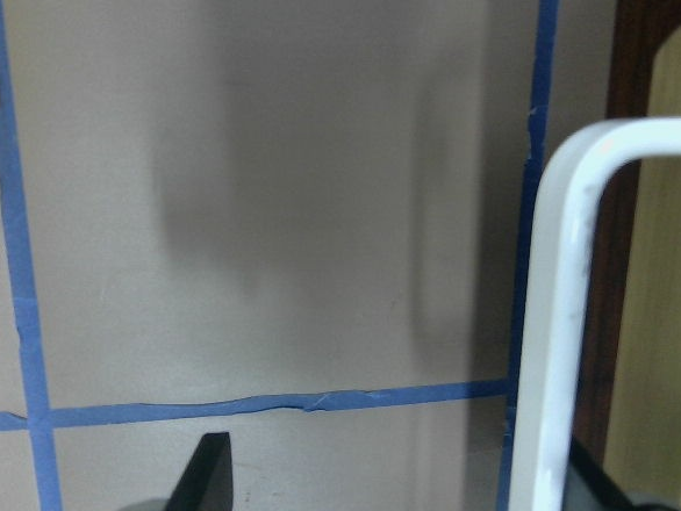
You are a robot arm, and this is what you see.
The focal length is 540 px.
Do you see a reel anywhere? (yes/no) no
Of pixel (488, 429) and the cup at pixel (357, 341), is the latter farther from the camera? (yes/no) I can't see the cup here.
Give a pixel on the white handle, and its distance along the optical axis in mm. (567, 322), 144 millimeters
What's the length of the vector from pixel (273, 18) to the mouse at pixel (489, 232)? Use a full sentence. I can't tell, because I don't see any mouse.
